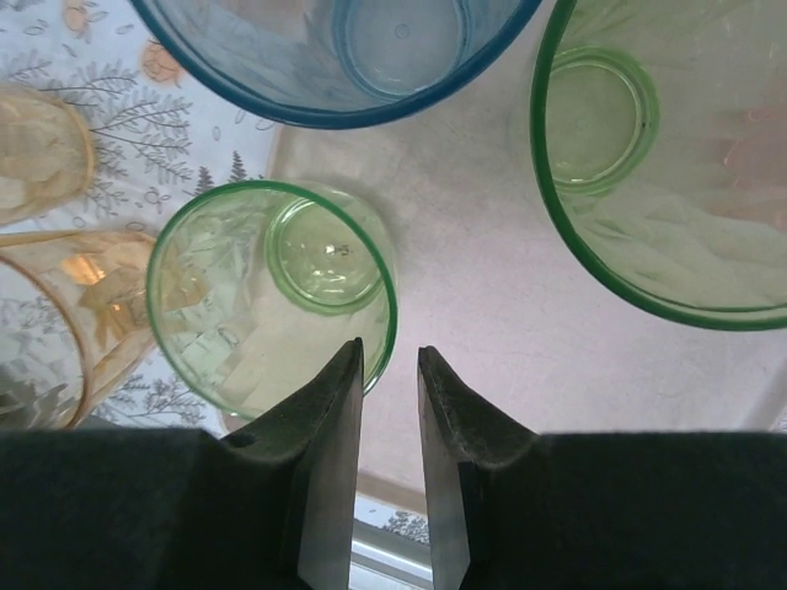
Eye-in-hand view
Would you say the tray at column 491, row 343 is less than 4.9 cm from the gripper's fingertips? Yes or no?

no

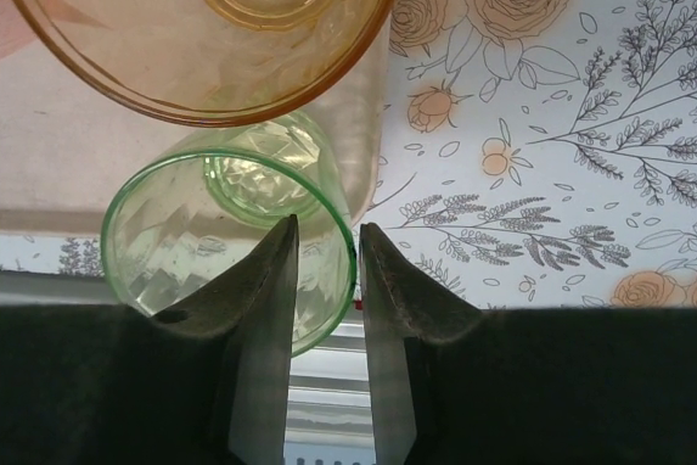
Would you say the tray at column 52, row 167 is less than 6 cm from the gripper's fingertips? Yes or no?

no

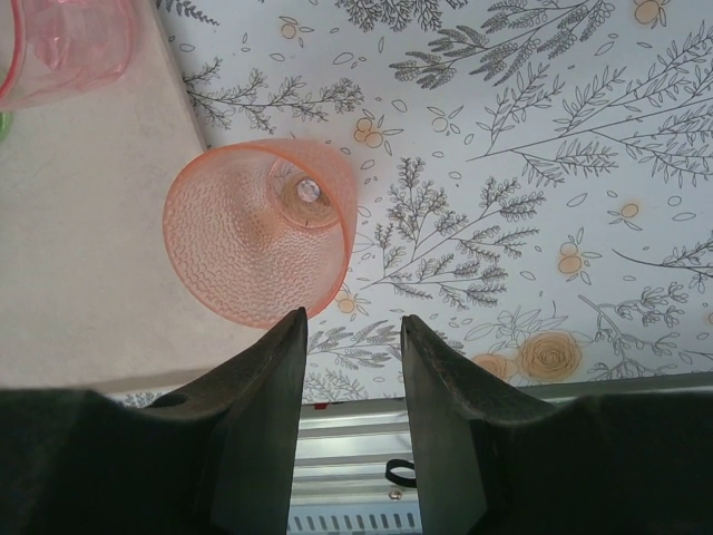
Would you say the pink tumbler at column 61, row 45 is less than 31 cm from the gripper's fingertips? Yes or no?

yes

